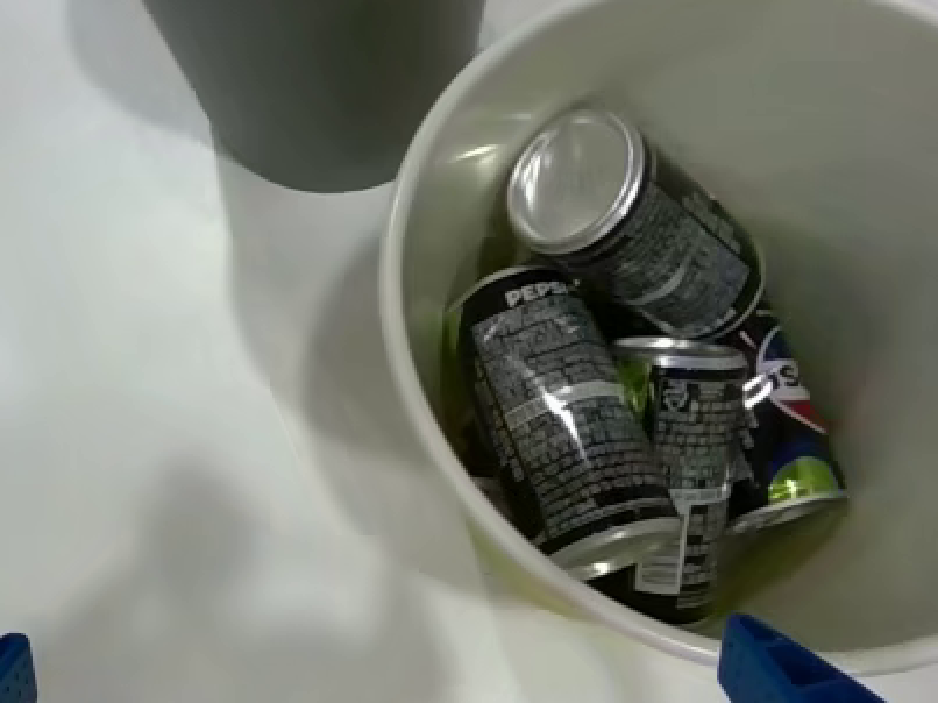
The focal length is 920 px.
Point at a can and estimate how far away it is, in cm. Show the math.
Location: (592, 196)
Endpoints: (589, 283), (685, 175)
Apparent span = √((685 − 589)² + (283 − 175)²) = 144 px
Actual span ≈ 5.1 cm
Depth = focal length × actual span ÷ apparent span = 920 × 5.1 ÷ 144 = 32.6 cm
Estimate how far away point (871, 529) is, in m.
0.34
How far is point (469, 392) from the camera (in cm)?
33.5
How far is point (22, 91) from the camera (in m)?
0.54
